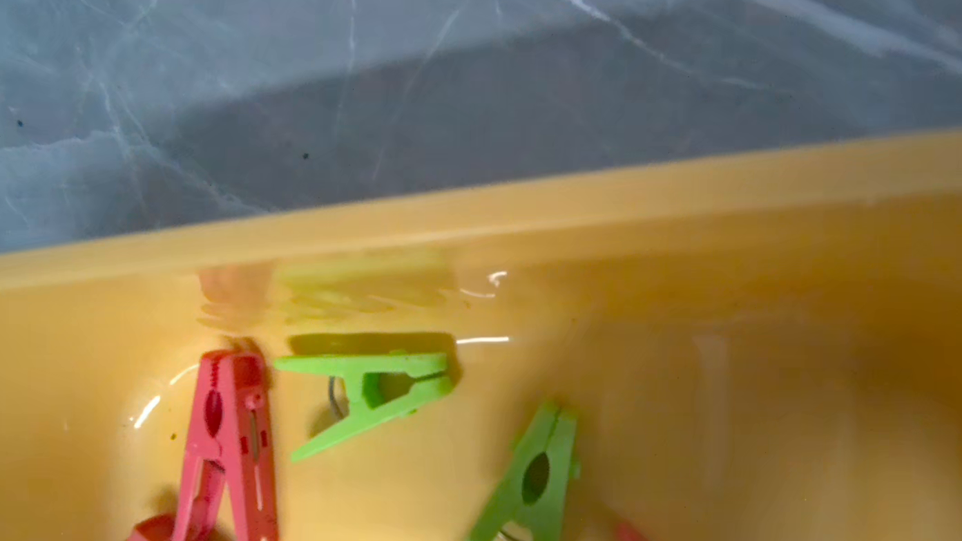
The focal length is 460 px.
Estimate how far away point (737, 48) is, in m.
0.110
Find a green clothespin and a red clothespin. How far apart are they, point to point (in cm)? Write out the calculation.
Green clothespin: at (532, 503), depth ≈ 11.5 cm
Red clothespin: at (228, 448), depth ≈ 12.7 cm
Difference across the image ≈ 8.3 cm
Depth difference = 12.7 − 11.5 = 1.2 cm
Total distance = √(difference across the image² + depth difference²) = √(8.3² + 1.2²) = 8.4 cm
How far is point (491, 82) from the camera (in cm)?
12.4
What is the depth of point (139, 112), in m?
0.150
